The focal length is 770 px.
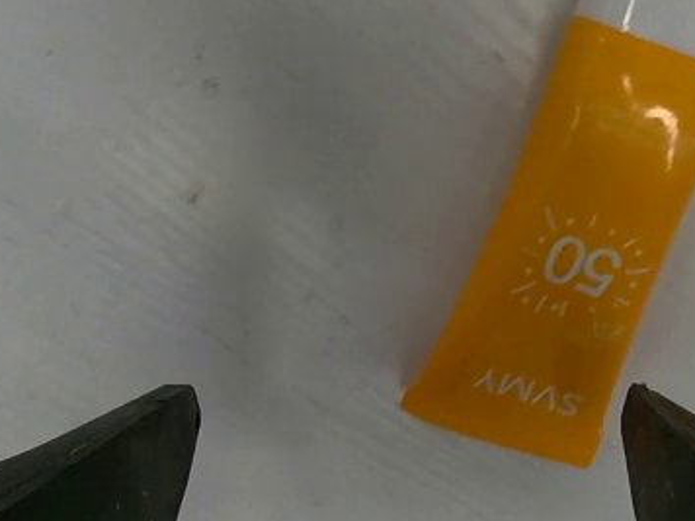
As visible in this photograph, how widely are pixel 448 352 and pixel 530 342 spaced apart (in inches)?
0.71

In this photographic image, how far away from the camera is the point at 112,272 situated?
0.561 ft

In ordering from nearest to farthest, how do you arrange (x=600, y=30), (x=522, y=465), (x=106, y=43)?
(x=600, y=30) < (x=106, y=43) < (x=522, y=465)

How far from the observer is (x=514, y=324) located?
6.02 inches

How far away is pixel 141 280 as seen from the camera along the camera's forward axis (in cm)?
17.1

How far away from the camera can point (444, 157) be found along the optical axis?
0.519 ft

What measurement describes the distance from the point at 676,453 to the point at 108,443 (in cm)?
8.4

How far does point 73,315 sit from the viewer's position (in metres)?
0.175

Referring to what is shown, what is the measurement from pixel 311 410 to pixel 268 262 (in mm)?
37

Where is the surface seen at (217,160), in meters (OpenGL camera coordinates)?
(-0.026, 0.020, -0.162)

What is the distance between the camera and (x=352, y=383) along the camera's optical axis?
17.5 centimetres

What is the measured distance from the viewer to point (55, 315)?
175 millimetres

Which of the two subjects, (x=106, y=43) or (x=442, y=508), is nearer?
(x=106, y=43)

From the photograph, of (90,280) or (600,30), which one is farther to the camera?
(90,280)

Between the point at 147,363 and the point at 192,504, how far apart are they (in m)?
0.038

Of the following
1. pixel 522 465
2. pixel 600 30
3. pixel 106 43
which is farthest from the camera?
pixel 522 465

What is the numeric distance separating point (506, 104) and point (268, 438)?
0.305 feet

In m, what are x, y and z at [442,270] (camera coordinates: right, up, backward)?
(0.021, -0.002, -0.165)

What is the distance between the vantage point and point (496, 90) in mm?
154

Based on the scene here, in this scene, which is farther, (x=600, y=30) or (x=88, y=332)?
(x=88, y=332)

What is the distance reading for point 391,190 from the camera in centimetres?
16.1

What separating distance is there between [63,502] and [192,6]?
9.6cm

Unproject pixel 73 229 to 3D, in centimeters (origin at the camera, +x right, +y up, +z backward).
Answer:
(-5.7, 0.6, -16.9)
